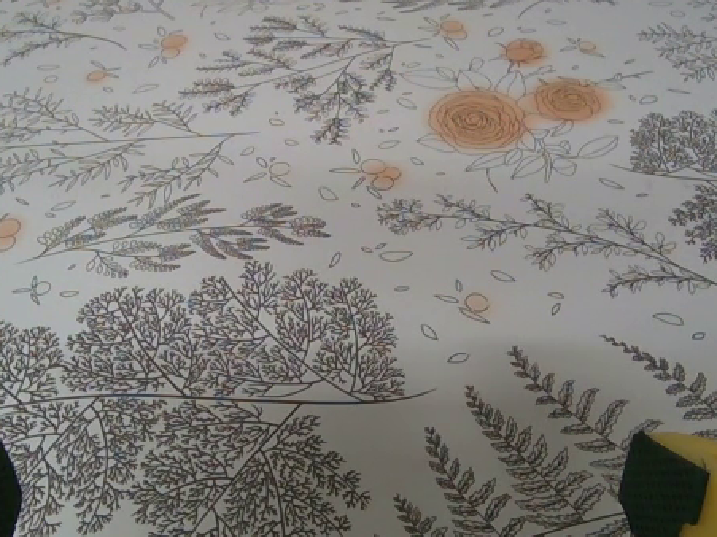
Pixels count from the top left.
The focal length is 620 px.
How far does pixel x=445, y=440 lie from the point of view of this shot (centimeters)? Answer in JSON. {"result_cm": 17.9}
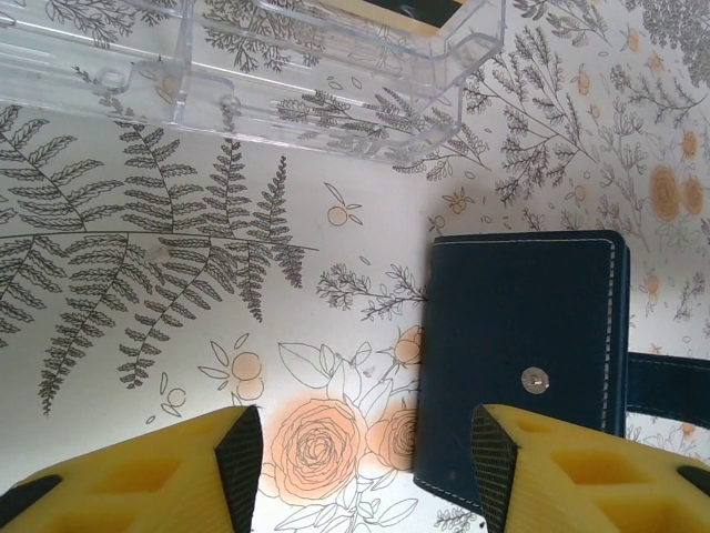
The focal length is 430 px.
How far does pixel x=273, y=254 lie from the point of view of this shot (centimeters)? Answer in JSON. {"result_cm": 16.0}
